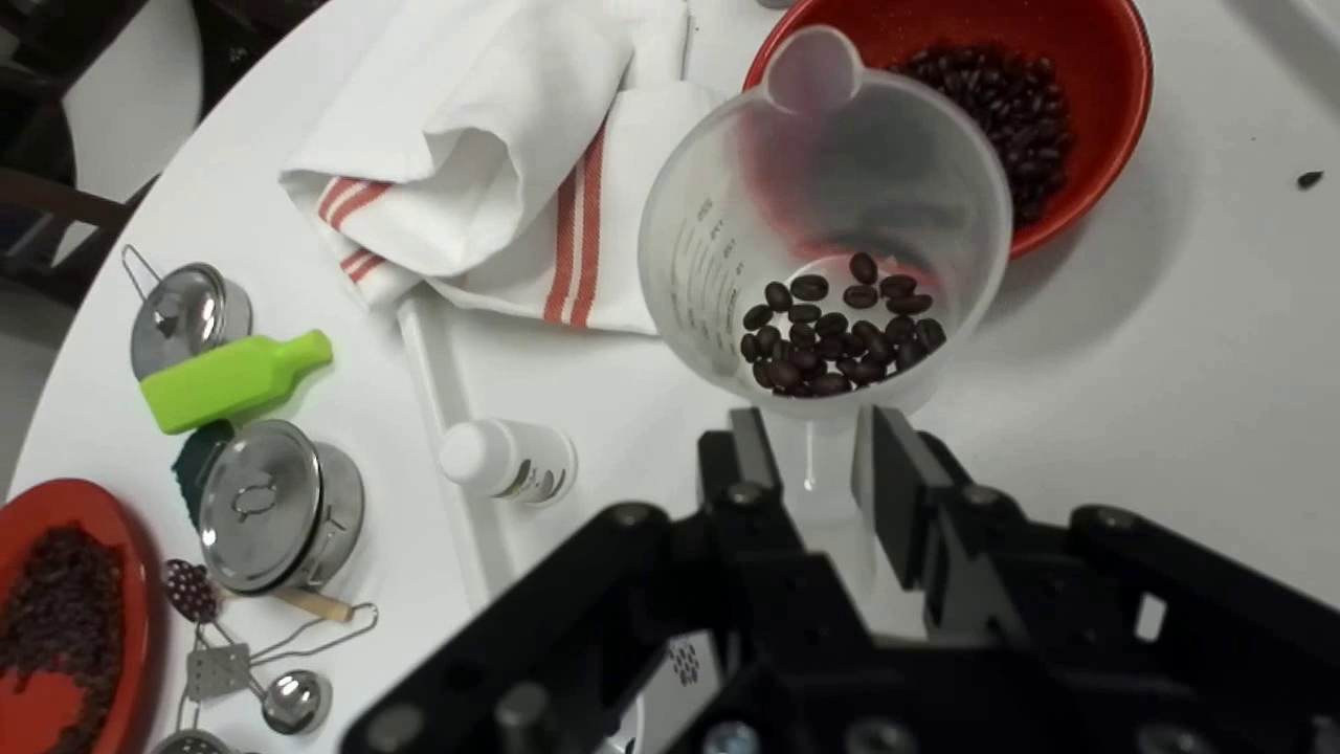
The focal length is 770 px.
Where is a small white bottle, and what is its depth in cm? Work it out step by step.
Location: (509, 459)
Edge pixels: (501, 500), (513, 422)
Size in pixels = √((513 − 501)² + (500 − 422)²) = 79 px
Actual size ≈ 3.8 cm
Depth = focal length × actual size ÷ size in pixels = 770 × 3.8 ÷ 79 = 37.0 cm
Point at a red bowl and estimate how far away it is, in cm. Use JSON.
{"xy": [1086, 32], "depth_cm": 32.3}
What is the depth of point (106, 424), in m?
0.594
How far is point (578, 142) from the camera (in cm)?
40.3
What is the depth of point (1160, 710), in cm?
7.6
